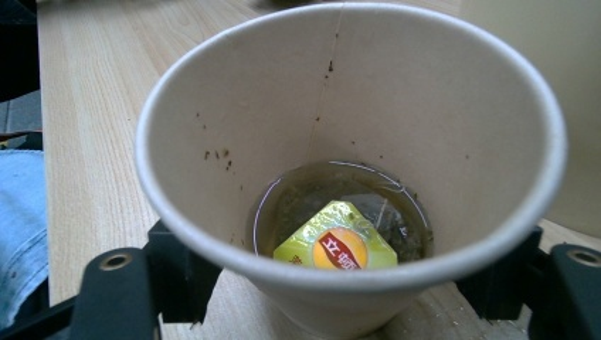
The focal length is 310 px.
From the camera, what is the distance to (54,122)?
0.676 feet

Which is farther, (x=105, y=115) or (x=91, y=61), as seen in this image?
(x=91, y=61)

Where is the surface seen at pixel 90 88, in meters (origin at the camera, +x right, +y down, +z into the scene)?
(-0.156, -0.061, 0.228)

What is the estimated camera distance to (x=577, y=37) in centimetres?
8.4

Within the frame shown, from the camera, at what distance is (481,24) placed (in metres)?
0.12

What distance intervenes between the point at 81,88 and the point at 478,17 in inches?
10.14

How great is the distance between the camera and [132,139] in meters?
0.18

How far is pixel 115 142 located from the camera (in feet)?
0.61

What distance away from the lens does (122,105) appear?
8.20 inches

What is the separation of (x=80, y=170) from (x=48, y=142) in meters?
0.04

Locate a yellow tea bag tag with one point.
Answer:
(336, 242)

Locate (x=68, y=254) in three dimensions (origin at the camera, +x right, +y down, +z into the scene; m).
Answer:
(-0.106, 0.039, 0.140)

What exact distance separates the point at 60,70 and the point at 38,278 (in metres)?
0.17

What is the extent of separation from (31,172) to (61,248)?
0.462ft

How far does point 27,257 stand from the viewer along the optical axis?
184 mm

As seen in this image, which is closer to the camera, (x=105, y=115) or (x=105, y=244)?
(x=105, y=244)

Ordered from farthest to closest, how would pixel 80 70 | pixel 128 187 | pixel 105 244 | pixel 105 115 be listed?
1. pixel 80 70
2. pixel 105 115
3. pixel 128 187
4. pixel 105 244

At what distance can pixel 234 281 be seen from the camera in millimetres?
122
